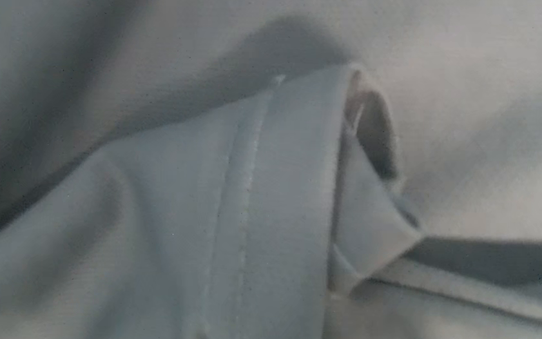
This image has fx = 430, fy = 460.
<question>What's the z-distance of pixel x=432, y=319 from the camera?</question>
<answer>9.5 cm.</answer>
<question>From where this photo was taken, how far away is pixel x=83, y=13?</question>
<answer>9.4 cm.</answer>
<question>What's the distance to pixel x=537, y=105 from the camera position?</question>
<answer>8.9 cm.</answer>
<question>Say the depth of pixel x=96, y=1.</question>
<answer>9.5 cm.</answer>
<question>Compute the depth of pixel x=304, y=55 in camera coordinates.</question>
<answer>9.5 cm.</answer>
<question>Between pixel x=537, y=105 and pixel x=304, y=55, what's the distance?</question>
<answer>4.9 cm.</answer>
